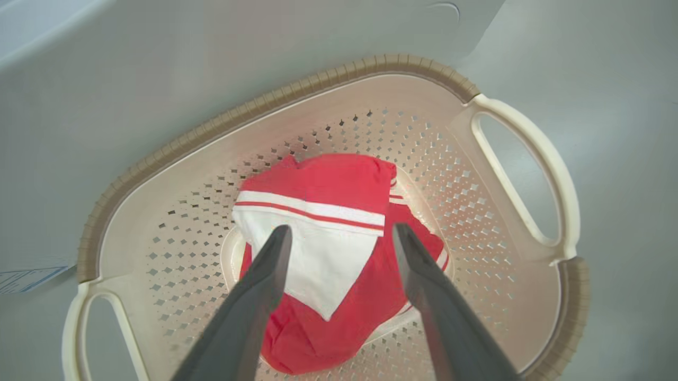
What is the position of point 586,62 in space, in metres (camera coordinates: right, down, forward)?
(0.323, -0.163, 0.320)

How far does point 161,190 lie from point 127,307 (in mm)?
81

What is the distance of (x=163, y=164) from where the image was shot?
0.166 meters

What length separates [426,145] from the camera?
0.709ft

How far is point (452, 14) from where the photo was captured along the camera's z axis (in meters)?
0.200

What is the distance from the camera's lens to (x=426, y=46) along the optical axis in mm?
225

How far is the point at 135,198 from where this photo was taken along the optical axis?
0.167 meters

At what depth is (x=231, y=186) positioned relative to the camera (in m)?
0.217

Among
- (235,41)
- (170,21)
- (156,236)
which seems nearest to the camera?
(170,21)

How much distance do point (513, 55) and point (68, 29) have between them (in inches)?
16.42

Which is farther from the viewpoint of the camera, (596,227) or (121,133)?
(596,227)

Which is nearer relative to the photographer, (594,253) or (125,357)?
(125,357)

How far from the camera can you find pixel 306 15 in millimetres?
135

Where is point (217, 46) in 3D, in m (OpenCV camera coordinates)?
(-0.059, -0.069, 0.125)

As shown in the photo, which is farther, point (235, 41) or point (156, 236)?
point (156, 236)

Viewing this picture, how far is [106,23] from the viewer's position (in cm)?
9.1

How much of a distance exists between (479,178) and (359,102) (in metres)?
0.101

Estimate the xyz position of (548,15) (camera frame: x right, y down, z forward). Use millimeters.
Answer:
(289, -237, 339)

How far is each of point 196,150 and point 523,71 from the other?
379mm

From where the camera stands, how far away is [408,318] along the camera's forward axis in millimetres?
235

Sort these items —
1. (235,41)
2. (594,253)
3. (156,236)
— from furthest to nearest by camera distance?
(594,253), (156,236), (235,41)

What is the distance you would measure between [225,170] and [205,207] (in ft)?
0.152

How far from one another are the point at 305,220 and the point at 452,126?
120 mm
